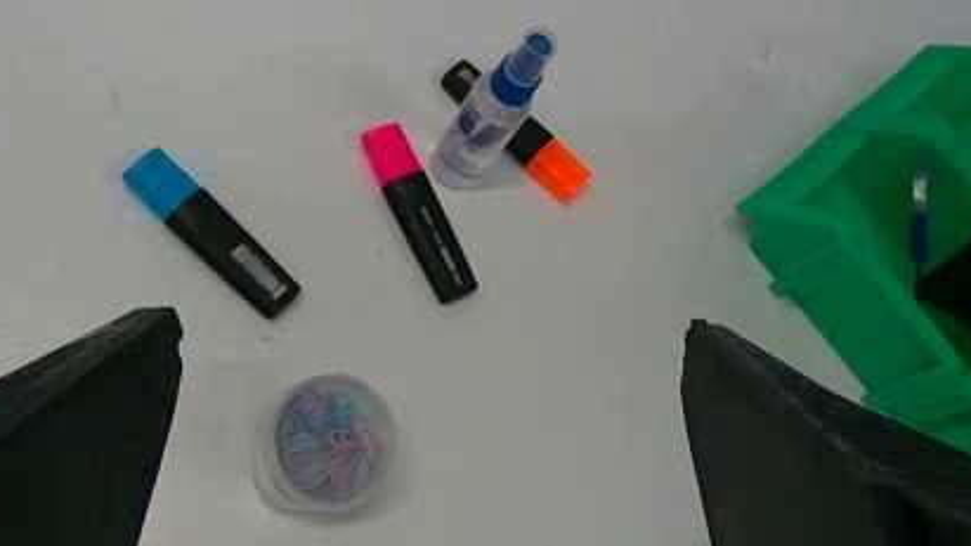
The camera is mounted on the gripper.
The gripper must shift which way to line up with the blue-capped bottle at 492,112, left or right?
right
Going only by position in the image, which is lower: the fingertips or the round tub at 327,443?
the round tub at 327,443
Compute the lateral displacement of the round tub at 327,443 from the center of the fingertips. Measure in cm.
5.6 cm to the left
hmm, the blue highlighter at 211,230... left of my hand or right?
left
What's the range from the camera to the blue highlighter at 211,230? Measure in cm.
46.3 cm
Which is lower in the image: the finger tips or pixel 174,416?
pixel 174,416
